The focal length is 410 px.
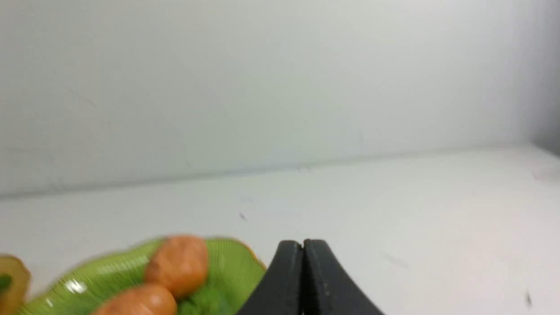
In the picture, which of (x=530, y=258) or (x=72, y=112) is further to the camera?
(x=72, y=112)

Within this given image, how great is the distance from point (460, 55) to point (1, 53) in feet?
1.817

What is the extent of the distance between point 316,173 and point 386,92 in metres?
0.161

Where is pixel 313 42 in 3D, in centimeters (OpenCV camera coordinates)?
(4.2, -14.2, 50.8)

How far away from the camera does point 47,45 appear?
0.467 metres

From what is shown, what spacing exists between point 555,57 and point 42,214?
681 millimetres

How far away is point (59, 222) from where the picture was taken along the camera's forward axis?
17.20 inches

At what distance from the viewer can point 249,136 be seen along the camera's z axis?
21.36 inches

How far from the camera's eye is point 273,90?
52.4 centimetres

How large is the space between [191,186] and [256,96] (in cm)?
14.1

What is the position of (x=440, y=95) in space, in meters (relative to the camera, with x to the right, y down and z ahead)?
(0.219, -0.084, 0.557)

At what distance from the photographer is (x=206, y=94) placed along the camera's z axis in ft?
1.687

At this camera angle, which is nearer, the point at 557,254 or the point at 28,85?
the point at 557,254

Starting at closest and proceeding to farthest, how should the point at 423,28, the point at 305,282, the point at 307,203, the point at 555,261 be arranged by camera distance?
1. the point at 305,282
2. the point at 555,261
3. the point at 307,203
4. the point at 423,28

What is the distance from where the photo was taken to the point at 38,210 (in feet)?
1.521

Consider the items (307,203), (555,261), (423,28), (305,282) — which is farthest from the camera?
(423,28)

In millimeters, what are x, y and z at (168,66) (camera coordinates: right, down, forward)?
(-133, -109, 494)

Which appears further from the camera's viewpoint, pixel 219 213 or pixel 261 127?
pixel 261 127

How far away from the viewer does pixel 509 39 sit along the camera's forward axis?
542 millimetres

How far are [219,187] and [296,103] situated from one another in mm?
153

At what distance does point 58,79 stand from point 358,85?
0.363 metres

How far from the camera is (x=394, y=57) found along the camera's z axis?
52.9cm

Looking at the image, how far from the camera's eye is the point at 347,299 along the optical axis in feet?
0.268
